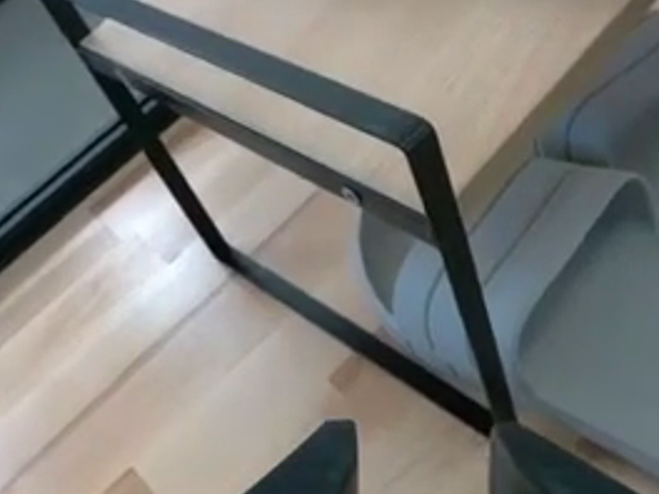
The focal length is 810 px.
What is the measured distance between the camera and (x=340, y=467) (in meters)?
0.088

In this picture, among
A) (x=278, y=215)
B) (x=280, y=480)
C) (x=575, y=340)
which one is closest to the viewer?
(x=280, y=480)

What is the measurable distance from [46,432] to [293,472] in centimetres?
37.4

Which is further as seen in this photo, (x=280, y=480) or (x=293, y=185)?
(x=293, y=185)

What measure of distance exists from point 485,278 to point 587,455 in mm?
85

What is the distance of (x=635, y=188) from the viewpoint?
1.077 feet

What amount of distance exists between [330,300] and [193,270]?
0.091 meters

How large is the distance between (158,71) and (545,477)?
0.866ft

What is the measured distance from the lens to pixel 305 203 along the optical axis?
0.460m

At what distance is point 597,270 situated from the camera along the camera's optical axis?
1.089 feet

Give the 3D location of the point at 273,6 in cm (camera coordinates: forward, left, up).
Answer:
(31.9, 2.1, 9.2)

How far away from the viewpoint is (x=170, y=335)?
0.434 meters

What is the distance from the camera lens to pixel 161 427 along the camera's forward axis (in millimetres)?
401

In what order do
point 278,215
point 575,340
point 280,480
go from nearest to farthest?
point 280,480 → point 575,340 → point 278,215

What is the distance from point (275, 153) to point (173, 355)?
18.1cm

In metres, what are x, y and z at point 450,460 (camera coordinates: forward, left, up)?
(0.339, -0.052, -0.092)

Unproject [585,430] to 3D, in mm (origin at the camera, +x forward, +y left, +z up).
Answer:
(306, -99, -71)

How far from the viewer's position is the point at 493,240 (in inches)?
12.94

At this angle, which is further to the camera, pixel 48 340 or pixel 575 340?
pixel 48 340

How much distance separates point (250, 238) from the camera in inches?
18.04

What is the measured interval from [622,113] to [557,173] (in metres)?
0.041

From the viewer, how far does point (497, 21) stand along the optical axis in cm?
27.1
